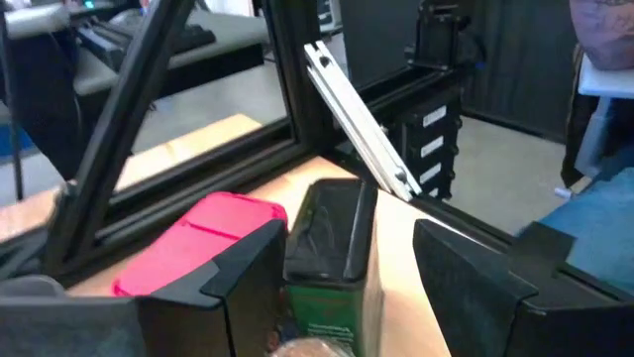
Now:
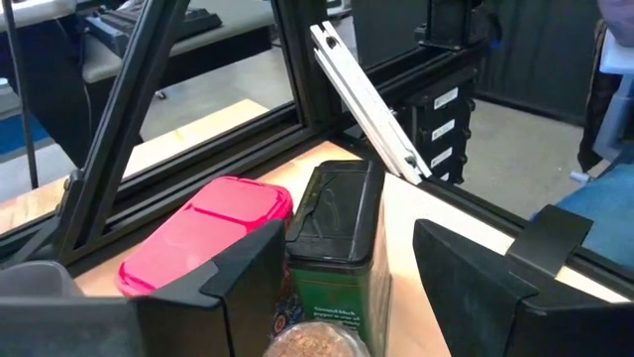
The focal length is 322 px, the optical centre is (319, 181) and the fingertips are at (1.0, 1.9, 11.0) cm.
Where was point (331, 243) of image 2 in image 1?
[326, 261]
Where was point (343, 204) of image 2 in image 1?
[337, 222]
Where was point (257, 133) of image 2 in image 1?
[250, 148]
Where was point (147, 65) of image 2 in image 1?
[145, 76]
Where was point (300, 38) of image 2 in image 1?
[294, 54]
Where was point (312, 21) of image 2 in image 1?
[306, 39]
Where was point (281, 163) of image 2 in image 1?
[275, 178]
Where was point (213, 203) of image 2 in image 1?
[208, 219]
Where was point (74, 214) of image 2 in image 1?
[64, 228]
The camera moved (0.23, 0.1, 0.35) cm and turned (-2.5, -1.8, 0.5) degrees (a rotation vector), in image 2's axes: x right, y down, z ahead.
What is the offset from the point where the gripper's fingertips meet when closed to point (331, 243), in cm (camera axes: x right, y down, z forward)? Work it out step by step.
In image 1: (326, 261)
Lens distortion: small
Without the rotation = (326, 261) rotated by (2.5, 1.8, -0.5) degrees = (337, 246)
Shift in x = 337 − 331 = 6 px, too small to triangulate
Estimated depth ≈ 10.8 cm
Right of the camera = (x − centre x) × depth / focal length = (331 − 319) × 10.8 / 322 = 0.4 cm
Down from the camera = (y − centre y) × depth / focal length = (243 − 181) × 10.8 / 322 = 2.1 cm
From the fingertips = (right, down, depth) − fingertips = (0.4, 2.1, 10.8) − (1.0, 1.9, 11.0) = (-0.6, 0.2, -0.2) cm
Between the fingers? yes
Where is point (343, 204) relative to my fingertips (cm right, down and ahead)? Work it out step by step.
In image 1: (337, 222)
Lens distortion: small
Without the rotation = (337, 222) rotated by (2.5, 1.8, -0.5) degrees = (347, 208)
Shift in x = 347 − 343 = 4 px, too small to triangulate
Estimated depth ≈ 12.2 cm
Right of the camera = (x − centre x) × depth / focal length = (343 − 319) × 12.2 / 322 = 0.9 cm
Down from the camera = (y − centre y) × depth / focal length = (204 − 181) × 12.2 / 322 = 0.9 cm
From the fingertips = (right, down, depth) − fingertips = (0.9, 0.9, 12.2) − (1.0, 1.9, 11.0) = (-0.1, -1.0, 1.2) cm
Between the fingers? no
